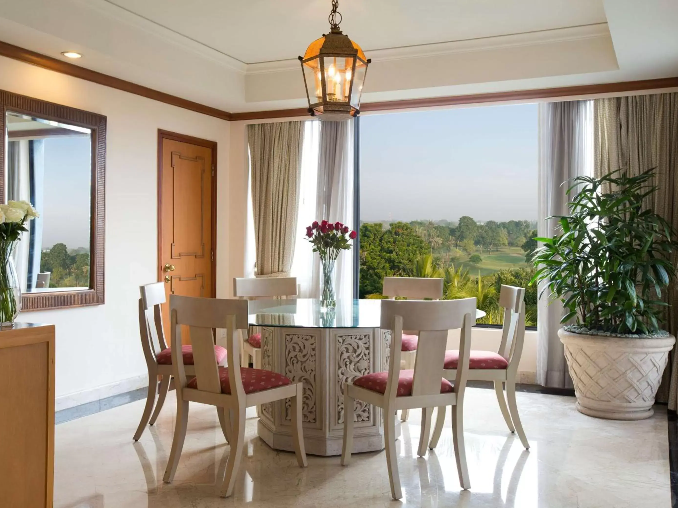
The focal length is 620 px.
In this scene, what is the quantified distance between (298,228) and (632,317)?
3259 millimetres

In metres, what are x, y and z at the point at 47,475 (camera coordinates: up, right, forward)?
(-0.85, -1.12, 2.38)

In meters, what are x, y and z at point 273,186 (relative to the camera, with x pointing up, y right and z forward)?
(0.69, -0.67, 6.30)

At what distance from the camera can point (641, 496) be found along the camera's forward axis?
301 cm

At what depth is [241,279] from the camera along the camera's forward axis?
466 centimetres

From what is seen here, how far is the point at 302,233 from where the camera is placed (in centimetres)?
629

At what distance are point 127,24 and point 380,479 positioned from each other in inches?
142

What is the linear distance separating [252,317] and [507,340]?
1.75 meters

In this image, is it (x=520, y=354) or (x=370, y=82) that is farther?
(x=370, y=82)

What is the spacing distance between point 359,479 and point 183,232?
133 inches

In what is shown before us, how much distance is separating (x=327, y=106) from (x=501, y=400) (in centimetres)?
212

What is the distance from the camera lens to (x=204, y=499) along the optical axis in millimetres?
2974

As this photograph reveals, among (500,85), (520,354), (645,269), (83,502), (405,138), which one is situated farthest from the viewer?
(405,138)

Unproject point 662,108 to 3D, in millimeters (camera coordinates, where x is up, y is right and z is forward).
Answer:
(1151, 2554, 4829)

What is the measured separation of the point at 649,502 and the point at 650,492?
14 centimetres

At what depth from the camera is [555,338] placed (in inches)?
206

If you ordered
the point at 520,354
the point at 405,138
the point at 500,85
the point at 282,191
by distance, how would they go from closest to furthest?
the point at 520,354 → the point at 500,85 → the point at 282,191 → the point at 405,138

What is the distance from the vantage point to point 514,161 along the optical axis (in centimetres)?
813

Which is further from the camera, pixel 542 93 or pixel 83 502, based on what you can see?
pixel 542 93

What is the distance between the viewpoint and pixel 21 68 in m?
4.22

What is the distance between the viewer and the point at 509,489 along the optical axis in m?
3.08

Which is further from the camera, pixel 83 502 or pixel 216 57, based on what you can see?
pixel 216 57

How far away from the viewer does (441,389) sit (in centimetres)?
315
